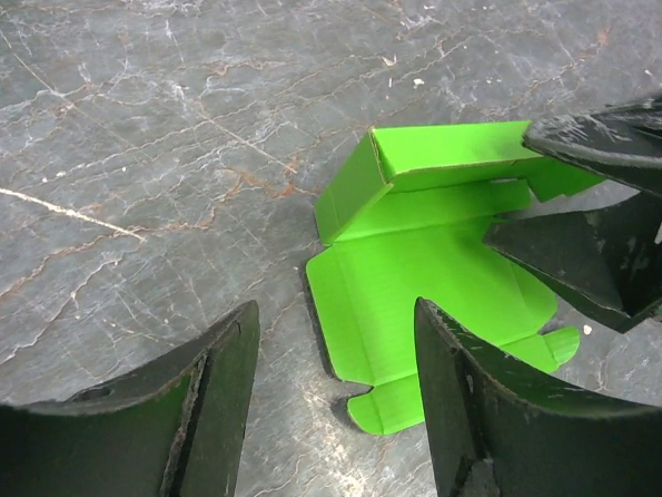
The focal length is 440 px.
### what is distance of the surface at (90, 107) to the camera
22.6 cm

### The surface at (308, 400) is how far from the surface at (90, 107)?
18.5 cm

### please estimate depth for the surface at (308, 400)
21.2 cm

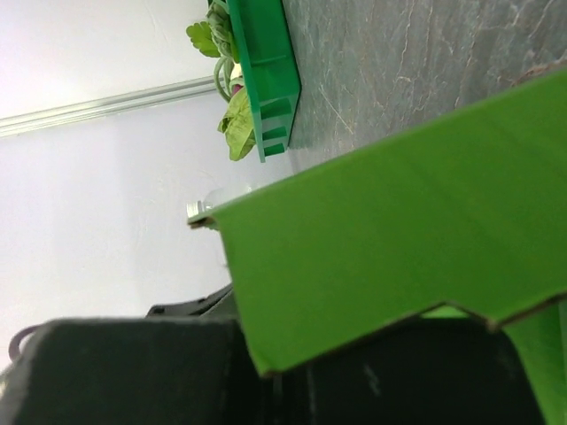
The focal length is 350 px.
### what is distance of the surface at (508, 81) to the camera
8.8 cm

### The surface at (508, 81) is how far from the surface at (551, 54)?
1.3 cm

### please estimate depth for the surface at (27, 166)
83.1 cm

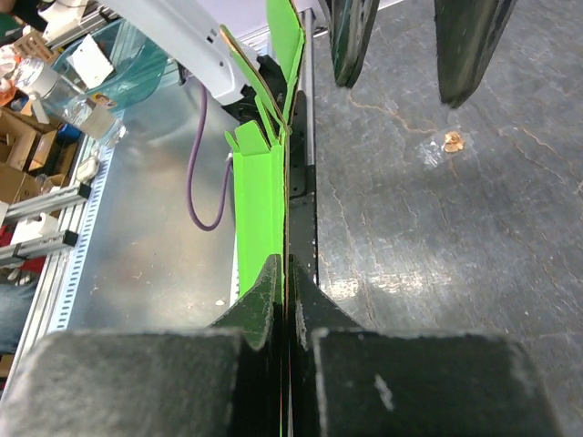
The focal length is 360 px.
### what is distance of the surface at (213, 29) to the camera
39.1 cm

### The surface at (423, 309) is how far from the surface at (163, 279)?
38.8 cm

### please estimate depth for the surface at (423, 309)
38.8 cm

